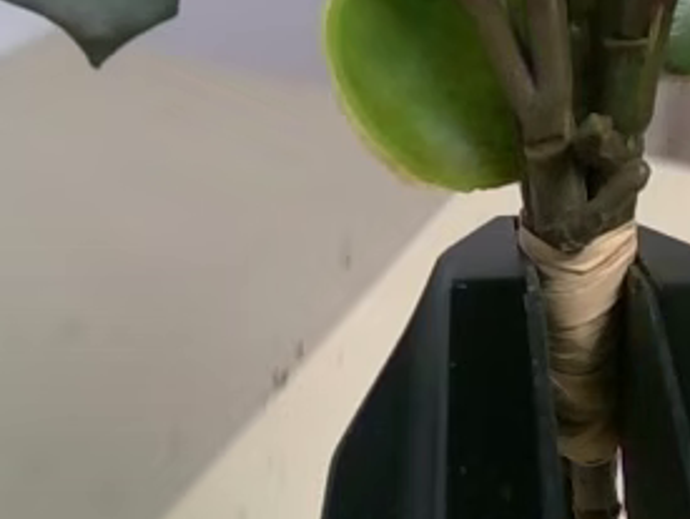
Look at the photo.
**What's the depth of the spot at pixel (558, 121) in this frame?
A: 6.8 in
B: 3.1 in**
B

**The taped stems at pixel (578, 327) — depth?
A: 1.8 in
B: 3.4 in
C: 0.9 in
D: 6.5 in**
B

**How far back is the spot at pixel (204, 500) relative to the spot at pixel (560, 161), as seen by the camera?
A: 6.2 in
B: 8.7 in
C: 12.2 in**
C

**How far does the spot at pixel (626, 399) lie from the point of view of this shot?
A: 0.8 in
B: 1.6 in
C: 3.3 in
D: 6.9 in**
C

